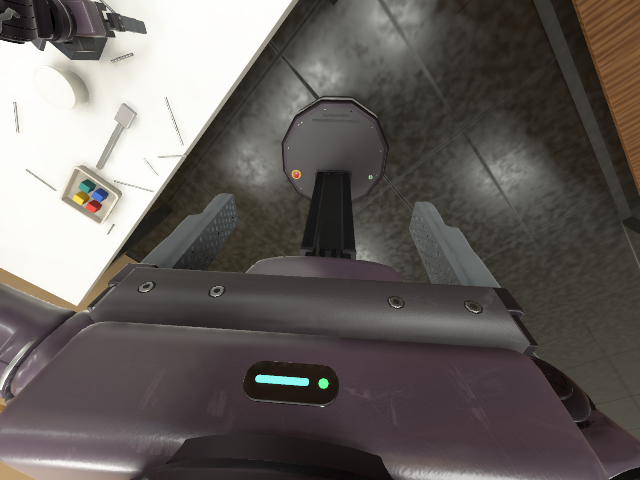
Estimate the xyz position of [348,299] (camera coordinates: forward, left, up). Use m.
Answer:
(0.071, -0.008, -0.017)

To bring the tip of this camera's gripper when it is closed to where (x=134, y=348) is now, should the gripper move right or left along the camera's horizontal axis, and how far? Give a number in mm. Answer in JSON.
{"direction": "left", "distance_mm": 43}

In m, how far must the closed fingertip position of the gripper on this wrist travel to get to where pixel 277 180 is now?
1.501

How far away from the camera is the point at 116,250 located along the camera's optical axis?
977 millimetres

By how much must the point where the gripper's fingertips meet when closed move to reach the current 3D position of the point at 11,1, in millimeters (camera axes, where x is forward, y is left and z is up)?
(173, 406, 295)

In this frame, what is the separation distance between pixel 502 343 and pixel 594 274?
2.634 meters

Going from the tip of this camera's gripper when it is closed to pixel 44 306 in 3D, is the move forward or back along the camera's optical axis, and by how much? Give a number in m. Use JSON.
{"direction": "forward", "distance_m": 0.120}

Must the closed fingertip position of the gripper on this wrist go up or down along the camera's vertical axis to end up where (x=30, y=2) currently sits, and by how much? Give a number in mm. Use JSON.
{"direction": "up", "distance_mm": 314}

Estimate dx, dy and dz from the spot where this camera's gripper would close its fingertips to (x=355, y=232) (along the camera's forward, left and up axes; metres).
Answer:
(1.612, -0.244, 0.034)

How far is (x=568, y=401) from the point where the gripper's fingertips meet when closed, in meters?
0.294

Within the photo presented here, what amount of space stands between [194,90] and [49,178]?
59.8cm

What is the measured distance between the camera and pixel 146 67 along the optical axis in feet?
2.059

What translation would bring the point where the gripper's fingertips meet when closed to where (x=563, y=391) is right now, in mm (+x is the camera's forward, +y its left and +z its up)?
(82, -231, -163)

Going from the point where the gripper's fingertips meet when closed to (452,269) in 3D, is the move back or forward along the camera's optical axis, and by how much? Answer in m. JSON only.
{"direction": "back", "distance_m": 0.060}

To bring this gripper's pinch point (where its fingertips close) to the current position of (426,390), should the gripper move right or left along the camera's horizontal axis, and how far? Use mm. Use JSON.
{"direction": "right", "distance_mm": 19}

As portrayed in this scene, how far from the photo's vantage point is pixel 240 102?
136.3cm

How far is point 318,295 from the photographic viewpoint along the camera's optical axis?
72 millimetres

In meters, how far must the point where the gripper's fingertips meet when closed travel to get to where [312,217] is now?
0.746

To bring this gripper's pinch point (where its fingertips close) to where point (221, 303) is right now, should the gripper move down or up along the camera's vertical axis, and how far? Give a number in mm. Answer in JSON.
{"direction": "down", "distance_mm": 35}

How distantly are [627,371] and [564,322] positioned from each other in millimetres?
1119
